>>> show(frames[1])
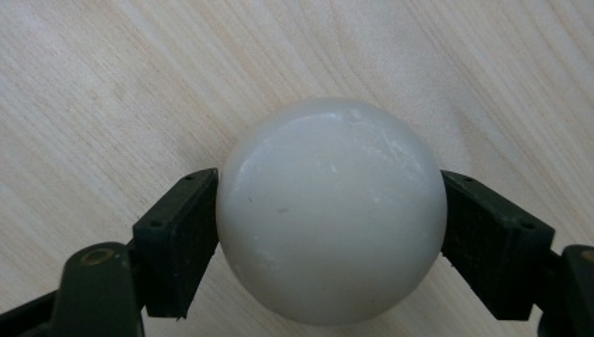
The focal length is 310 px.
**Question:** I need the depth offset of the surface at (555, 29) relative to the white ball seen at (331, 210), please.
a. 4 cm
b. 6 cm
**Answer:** a

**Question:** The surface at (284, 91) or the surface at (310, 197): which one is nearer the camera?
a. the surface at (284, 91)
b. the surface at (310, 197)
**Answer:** b

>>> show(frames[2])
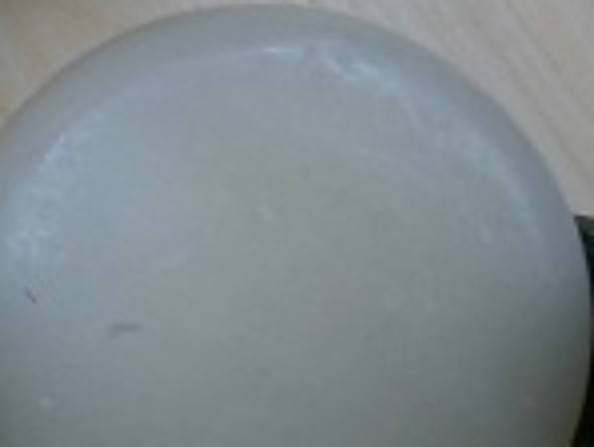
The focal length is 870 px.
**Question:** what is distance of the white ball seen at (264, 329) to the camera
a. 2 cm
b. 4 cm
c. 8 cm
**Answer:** c

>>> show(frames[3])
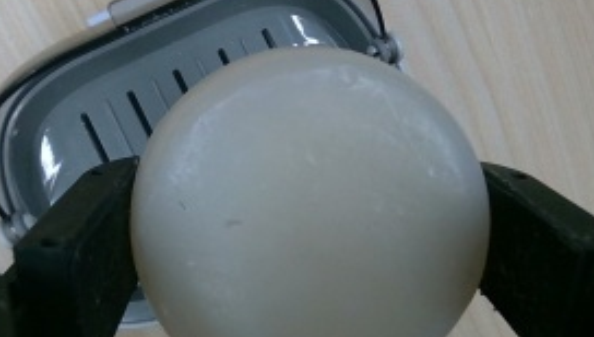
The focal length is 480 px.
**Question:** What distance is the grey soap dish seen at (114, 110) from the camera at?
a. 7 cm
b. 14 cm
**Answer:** b

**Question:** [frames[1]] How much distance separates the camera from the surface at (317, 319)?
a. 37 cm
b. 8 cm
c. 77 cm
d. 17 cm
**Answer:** b

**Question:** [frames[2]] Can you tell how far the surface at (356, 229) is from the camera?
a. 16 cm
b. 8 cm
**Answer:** b

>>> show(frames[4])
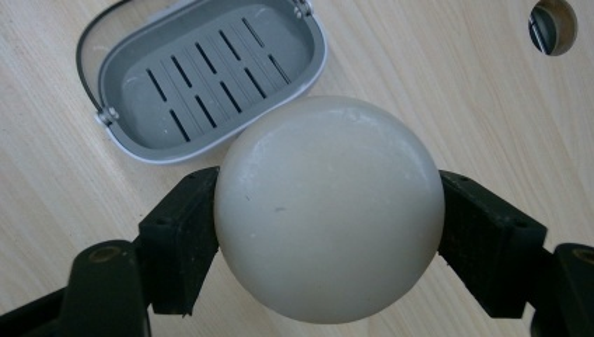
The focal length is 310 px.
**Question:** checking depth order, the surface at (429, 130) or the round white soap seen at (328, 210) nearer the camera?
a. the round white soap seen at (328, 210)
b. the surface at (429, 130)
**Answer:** a

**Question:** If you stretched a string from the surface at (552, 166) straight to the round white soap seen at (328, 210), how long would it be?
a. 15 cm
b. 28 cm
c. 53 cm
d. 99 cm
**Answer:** b

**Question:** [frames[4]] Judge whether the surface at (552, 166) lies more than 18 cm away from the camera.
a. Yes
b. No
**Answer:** a

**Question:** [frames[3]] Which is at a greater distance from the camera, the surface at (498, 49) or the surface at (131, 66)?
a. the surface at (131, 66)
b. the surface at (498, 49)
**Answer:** b

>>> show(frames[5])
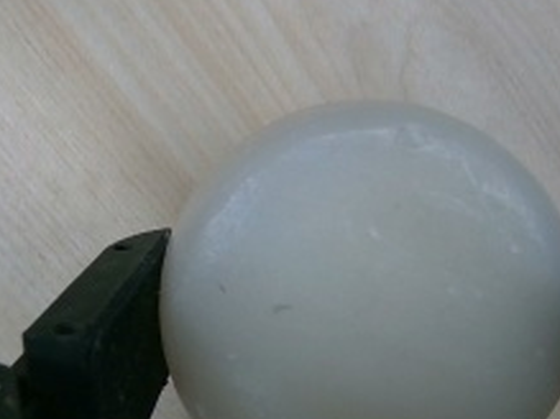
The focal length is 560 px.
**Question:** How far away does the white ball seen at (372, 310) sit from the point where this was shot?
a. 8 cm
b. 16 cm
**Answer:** a

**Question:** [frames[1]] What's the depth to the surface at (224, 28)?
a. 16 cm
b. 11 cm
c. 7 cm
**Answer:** b

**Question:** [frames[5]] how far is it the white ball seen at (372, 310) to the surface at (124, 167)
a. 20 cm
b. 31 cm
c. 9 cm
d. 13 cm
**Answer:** c

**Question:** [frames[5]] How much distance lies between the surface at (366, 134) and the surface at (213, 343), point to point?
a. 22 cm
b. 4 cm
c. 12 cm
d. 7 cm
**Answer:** b

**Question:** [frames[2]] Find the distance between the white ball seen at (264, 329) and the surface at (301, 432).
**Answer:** 1 cm

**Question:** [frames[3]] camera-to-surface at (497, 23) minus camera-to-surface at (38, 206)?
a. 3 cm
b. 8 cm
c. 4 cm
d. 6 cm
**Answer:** b

